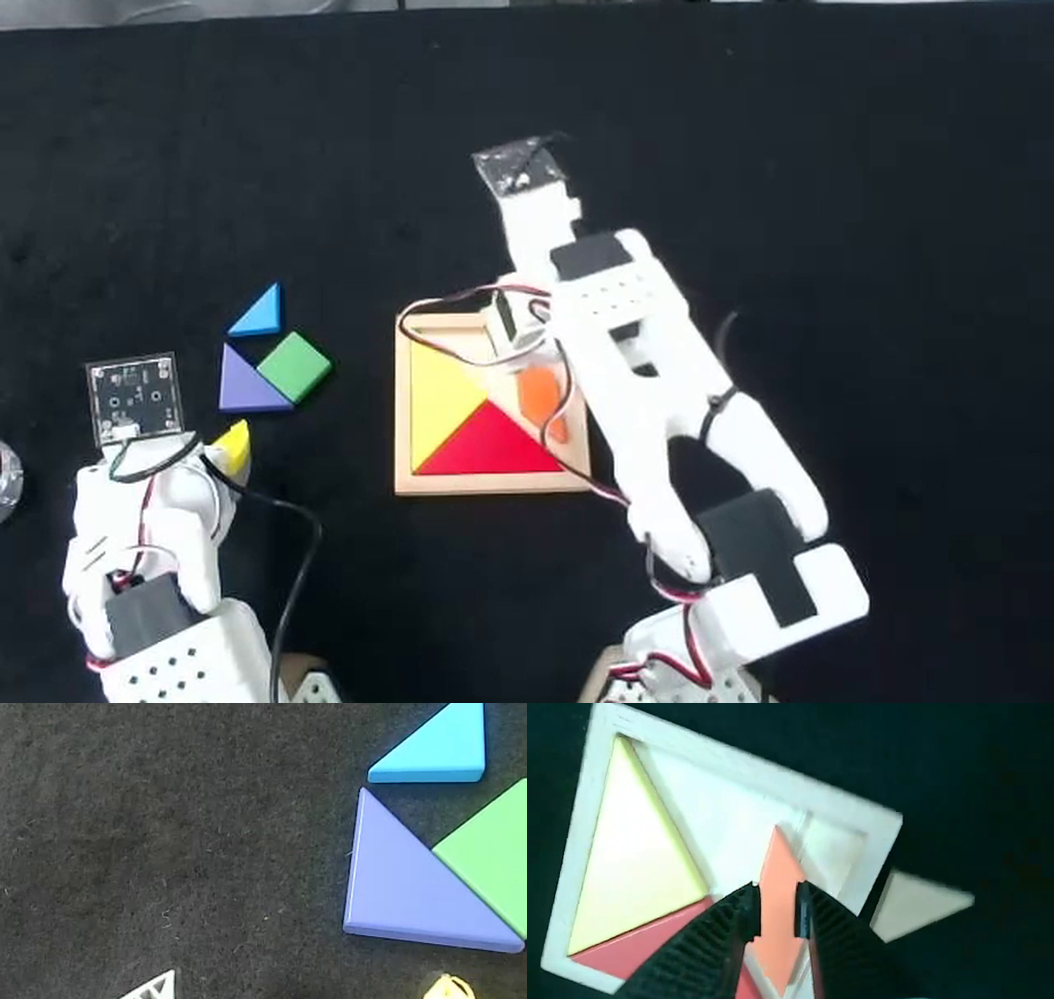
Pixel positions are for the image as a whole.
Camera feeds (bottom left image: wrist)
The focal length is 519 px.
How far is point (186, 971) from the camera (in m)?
0.163
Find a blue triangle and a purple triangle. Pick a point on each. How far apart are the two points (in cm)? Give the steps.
Blue triangle: pixel (436, 742), depth ≈ 16.3 cm
Purple triangle: pixel (407, 897), depth ≈ 14.6 cm
Gap in the image plane ≈ 5.0 cm
Depth gap = 16.3 - 14.6 = 1.7 cm
Distance = √(gap in the image plane² + depth gap²) = √(5.0² + 1.7²) = 5.3 cm
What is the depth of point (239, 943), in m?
0.163
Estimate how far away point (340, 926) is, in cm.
15.8
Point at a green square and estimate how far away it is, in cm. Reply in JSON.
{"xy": [516, 856], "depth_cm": 14.4}
